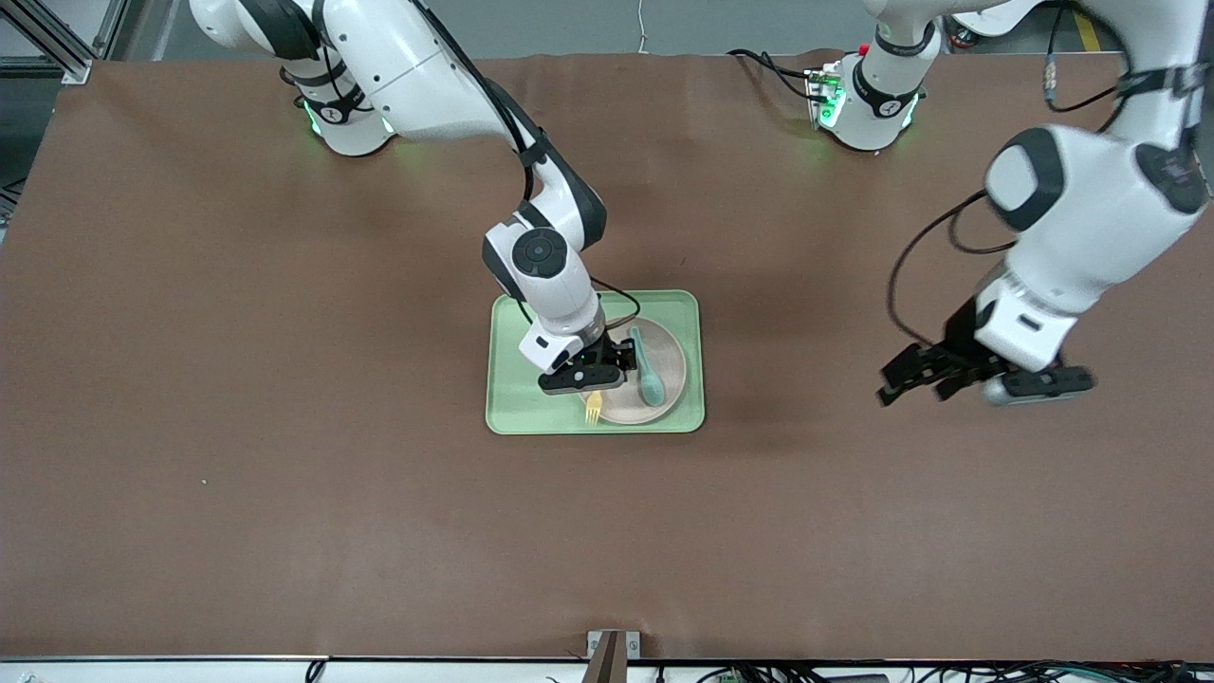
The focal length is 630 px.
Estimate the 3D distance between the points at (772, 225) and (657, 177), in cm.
24.7
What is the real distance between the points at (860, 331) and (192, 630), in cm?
122.5
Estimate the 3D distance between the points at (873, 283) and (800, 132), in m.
0.37
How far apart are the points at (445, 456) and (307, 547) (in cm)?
26.0
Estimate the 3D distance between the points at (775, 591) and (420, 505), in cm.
59.6
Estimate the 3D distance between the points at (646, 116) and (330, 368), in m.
0.81
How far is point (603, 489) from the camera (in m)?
1.06
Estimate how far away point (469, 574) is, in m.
1.01
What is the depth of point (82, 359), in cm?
115.0
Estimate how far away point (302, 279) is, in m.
1.21
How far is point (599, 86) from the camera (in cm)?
134.3
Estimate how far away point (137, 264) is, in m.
1.23
